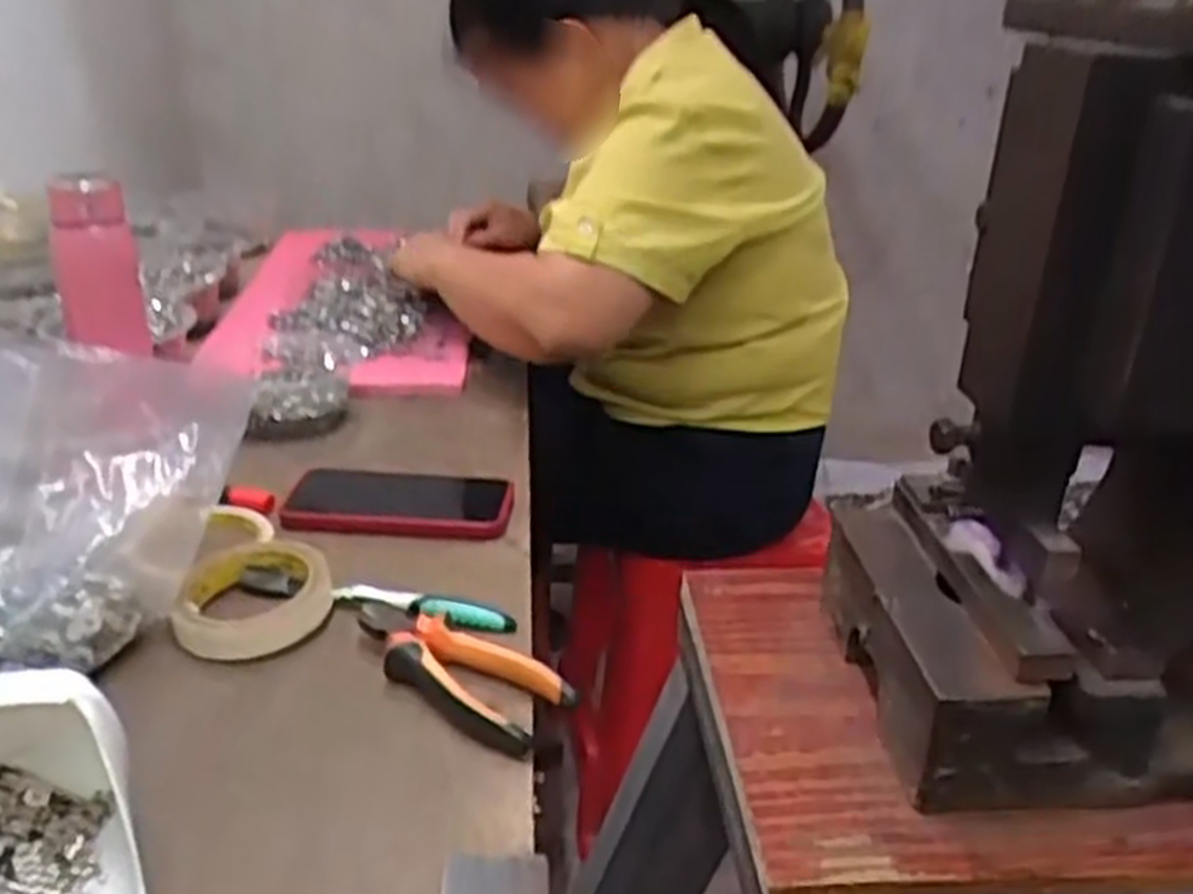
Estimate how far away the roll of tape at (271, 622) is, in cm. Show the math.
Edge pixels: (175, 602), (333, 602)
Actual span across the view ~ 10.2 cm
Span in the image = 333 - 175 = 158 px
Focal length ~ 1050 px
Depth = focal length * actual span / span in the image = 1050 * 10.2 / 158 = 67.8 cm
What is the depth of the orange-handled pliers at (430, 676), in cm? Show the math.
Edge pixels: (375, 602), (555, 705)
Actual span across the view ~ 12.2 cm
Span in the image = sqrt((555 - 375)**2 + (705 - 602)**2) = 207 px
Depth = focal length * actual span / span in the image = 1050 * 12.2 / 207 = 61.9 cm
